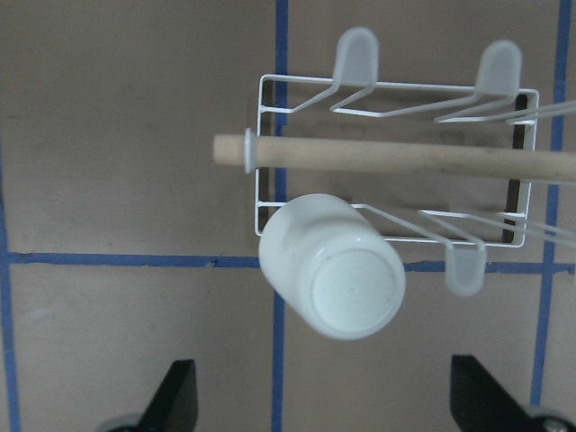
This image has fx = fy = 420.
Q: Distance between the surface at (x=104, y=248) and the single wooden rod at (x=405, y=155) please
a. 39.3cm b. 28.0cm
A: b
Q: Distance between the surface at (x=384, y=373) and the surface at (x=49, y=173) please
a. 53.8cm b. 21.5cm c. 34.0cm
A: c
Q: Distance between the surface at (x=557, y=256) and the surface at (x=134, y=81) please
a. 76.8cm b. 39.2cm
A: b
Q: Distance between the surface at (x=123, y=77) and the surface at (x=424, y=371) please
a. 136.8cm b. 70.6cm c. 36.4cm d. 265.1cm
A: c
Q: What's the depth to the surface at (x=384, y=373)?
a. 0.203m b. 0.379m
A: b
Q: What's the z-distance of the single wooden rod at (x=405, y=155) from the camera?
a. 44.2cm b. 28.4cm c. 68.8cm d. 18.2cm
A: d
